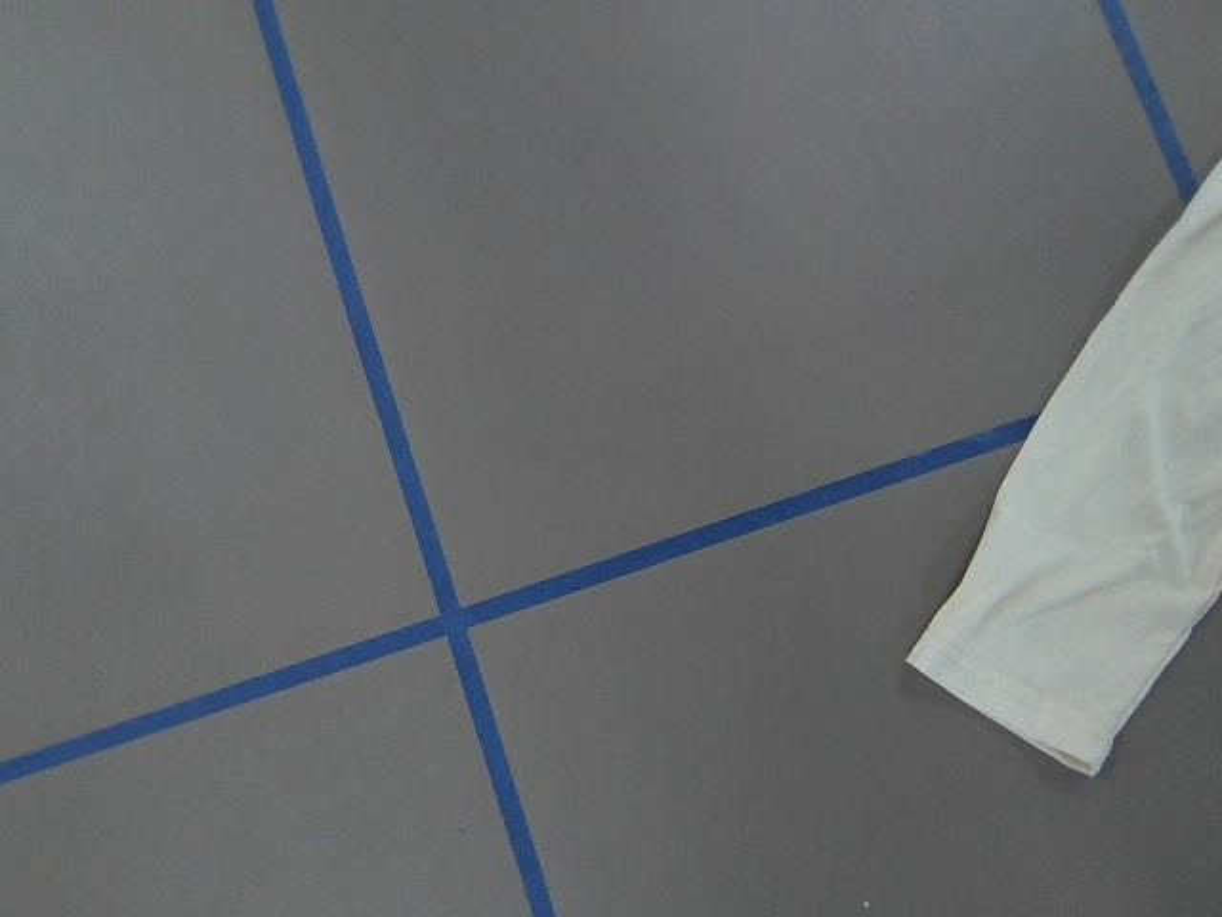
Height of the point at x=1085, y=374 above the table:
0.00 metres
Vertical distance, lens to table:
0.42 metres
